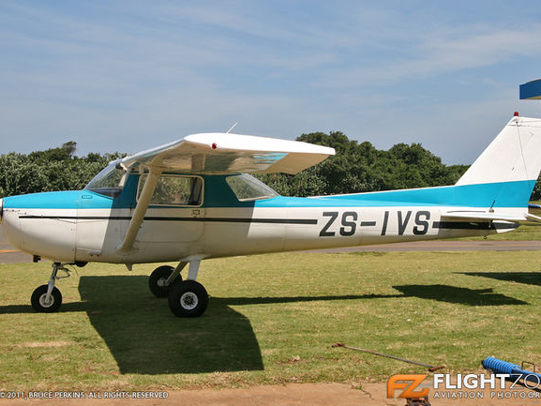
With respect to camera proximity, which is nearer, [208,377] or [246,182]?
[208,377]

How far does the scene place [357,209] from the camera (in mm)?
9111

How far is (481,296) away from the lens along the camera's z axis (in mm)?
9417

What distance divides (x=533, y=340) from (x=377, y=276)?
17.8ft

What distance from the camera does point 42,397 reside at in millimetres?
4725

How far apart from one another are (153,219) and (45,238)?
5.26 feet

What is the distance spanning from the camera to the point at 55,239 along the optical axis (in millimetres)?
7907

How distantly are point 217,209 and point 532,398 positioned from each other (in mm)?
5202

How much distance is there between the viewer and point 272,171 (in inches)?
318

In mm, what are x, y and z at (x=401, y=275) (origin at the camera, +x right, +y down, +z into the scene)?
(3035, 1669, 12104)

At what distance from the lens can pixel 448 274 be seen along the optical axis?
40.2ft

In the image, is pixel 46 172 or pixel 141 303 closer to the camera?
pixel 141 303

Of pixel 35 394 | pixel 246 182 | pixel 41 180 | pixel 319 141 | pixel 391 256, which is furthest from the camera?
pixel 319 141

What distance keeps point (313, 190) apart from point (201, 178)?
40890 mm

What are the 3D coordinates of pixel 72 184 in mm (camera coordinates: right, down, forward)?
(-16902, -1602, 44704)

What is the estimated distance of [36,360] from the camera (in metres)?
5.75

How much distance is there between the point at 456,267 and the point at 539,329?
21.9 ft

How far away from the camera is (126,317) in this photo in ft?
26.0

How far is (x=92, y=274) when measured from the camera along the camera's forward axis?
12520mm

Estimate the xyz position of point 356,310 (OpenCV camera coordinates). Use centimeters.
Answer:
(138, 172, 834)

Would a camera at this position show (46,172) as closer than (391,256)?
No

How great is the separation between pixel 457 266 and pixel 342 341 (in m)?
8.42

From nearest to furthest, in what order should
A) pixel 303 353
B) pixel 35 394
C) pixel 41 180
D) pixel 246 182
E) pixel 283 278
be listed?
pixel 35 394 → pixel 303 353 → pixel 246 182 → pixel 283 278 → pixel 41 180
